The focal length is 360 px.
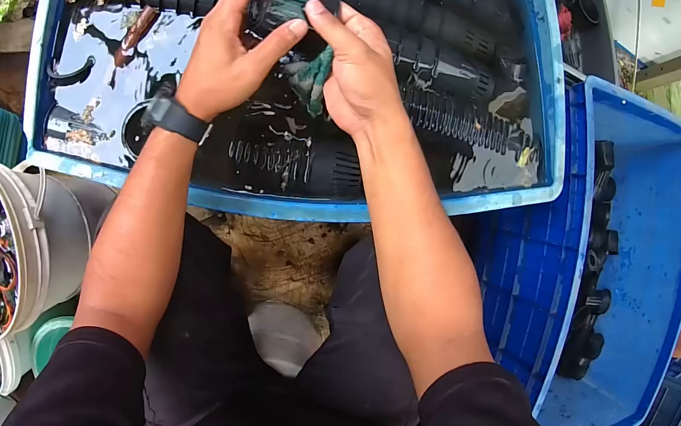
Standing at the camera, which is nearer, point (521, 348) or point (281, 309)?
point (521, 348)

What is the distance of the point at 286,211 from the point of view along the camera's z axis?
414mm

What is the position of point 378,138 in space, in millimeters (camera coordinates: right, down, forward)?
(34, -64, 309)

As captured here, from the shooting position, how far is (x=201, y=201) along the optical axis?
397 mm

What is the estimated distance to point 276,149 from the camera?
418 mm

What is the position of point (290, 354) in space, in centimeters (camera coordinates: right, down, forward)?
(-8.2, 26.2, 61.9)

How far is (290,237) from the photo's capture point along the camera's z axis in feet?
2.840

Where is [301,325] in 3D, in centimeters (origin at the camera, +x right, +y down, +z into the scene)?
(-8.1, 25.8, 79.1)

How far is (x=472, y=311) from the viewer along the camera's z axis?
30.9 cm

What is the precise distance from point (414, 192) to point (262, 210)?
0.187 metres

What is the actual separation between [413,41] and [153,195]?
0.378 metres

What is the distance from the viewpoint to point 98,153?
0.380m

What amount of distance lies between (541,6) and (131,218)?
625 millimetres

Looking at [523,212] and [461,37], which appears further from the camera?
[523,212]

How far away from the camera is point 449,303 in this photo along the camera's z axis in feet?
0.993

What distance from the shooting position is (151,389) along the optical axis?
36.5 centimetres

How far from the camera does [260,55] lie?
0.277 meters

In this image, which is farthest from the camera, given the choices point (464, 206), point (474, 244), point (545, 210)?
point (474, 244)

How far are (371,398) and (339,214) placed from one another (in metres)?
0.229

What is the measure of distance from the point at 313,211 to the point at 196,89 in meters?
0.202

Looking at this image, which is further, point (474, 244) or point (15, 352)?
point (474, 244)

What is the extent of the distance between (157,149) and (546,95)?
1.765 feet

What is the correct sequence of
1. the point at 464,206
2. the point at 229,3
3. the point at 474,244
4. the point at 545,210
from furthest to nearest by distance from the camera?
the point at 474,244, the point at 545,210, the point at 464,206, the point at 229,3
